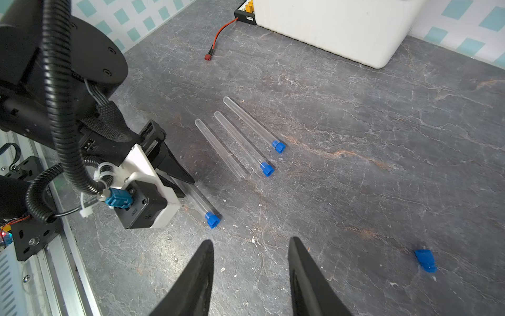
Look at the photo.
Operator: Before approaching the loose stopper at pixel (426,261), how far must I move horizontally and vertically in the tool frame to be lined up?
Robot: Right 211mm; down 114mm.
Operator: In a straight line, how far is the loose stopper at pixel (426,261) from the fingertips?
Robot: 251mm.
